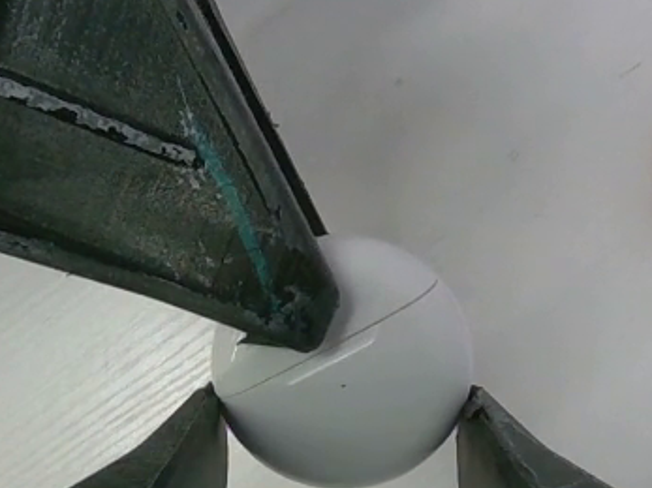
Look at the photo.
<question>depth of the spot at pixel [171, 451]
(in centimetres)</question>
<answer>10.4 centimetres.</answer>
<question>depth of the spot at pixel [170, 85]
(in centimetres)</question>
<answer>11.4 centimetres.</answer>
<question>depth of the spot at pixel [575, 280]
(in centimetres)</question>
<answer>21.3 centimetres.</answer>
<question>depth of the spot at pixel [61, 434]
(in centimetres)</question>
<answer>23.1 centimetres.</answer>
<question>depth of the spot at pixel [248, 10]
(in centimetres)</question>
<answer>25.2 centimetres.</answer>
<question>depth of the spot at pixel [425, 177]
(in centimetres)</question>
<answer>22.8 centimetres.</answer>
